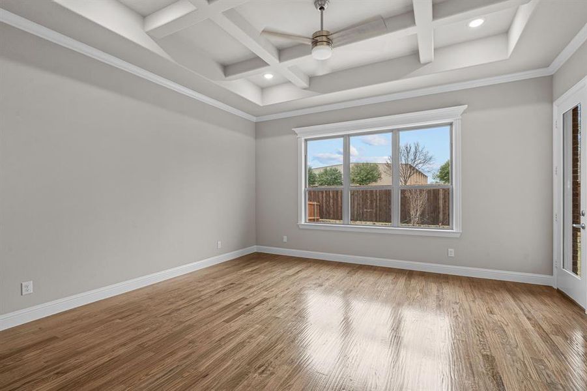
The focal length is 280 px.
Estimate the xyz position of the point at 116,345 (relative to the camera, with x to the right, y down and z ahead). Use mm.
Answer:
(-1450, 1233, 2312)

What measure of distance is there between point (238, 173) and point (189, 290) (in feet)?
8.30

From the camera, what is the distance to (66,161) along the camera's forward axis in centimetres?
302

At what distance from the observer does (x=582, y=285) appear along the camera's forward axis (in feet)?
9.80

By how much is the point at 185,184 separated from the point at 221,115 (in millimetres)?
1527

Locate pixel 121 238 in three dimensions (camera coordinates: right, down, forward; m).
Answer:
(-2.16, 0.54, 3.53)

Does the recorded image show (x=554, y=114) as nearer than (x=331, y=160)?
Yes

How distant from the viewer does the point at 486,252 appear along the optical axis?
4078mm

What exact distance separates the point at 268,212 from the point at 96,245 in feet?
10.4

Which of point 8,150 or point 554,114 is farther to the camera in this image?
point 554,114

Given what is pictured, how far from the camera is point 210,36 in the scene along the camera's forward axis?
356 centimetres

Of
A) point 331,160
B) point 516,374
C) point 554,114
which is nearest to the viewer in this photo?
point 516,374

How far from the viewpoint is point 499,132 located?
3998mm

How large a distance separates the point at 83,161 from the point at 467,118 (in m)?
5.11

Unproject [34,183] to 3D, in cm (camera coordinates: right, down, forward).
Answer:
(-256, -12, 278)

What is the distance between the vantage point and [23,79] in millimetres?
2721

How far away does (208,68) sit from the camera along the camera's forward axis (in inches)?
159

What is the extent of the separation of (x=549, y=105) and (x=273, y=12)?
3765mm

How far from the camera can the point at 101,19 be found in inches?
109

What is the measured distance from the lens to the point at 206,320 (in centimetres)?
279

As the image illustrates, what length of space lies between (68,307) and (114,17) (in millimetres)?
3074

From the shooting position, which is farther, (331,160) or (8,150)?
(331,160)

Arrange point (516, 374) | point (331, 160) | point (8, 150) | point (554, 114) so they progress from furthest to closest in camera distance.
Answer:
point (331, 160) > point (554, 114) > point (8, 150) > point (516, 374)
